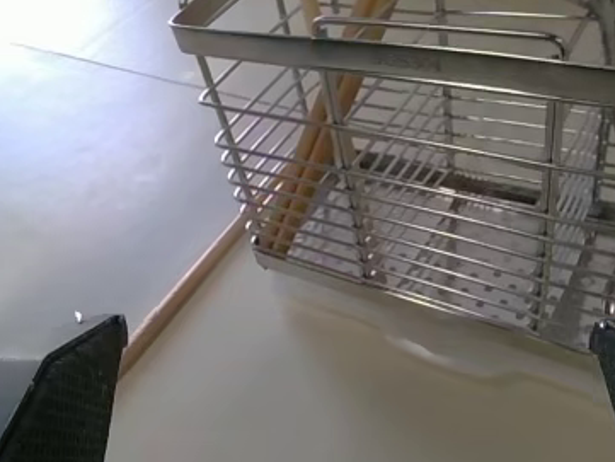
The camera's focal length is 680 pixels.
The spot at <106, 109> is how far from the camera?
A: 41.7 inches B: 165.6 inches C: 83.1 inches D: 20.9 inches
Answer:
D
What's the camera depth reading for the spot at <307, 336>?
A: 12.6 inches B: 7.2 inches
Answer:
A
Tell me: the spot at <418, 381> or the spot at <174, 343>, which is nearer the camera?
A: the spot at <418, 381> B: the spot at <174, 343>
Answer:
A
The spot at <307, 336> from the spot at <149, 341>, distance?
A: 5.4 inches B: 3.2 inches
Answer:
B
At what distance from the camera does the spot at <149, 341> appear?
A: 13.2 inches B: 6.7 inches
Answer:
A
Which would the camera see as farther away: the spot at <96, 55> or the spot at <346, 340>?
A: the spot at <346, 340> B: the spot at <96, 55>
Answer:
B
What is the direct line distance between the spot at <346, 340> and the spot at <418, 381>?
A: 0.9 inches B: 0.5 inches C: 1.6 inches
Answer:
C
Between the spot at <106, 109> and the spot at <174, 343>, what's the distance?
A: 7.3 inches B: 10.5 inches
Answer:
B
